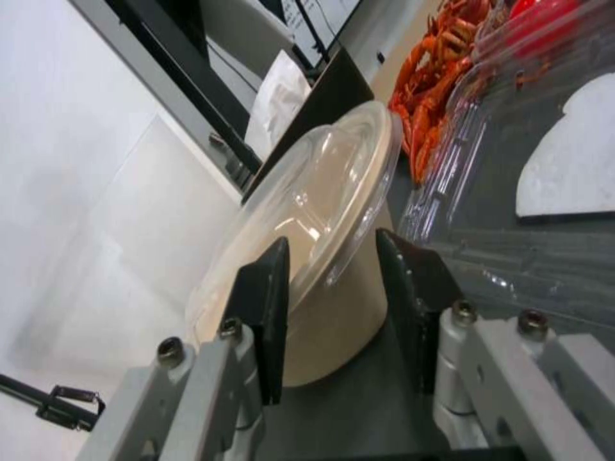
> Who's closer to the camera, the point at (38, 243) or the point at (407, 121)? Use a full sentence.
The nearer to the camera, of the point at (38, 243) and the point at (407, 121), is the point at (407, 121).
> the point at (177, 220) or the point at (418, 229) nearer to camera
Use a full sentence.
Between the point at (177, 220) and the point at (418, 229), the lens is nearest to the point at (418, 229).
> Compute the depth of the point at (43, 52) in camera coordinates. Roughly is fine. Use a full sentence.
The point at (43, 52) is at a depth of 435mm.
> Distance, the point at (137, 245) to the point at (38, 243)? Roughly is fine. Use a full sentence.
The vector from the point at (137, 245) to the point at (38, 243) has a length of 145mm.
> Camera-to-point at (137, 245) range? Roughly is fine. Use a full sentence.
Seen from the camera, the point at (137, 245) lies at a depth of 477mm.
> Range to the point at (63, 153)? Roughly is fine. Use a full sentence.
The photo places the point at (63, 153) at a depth of 454mm.
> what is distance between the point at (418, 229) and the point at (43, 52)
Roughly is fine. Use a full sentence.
The actual distance between the point at (418, 229) and the point at (43, 52) is close to 541mm.
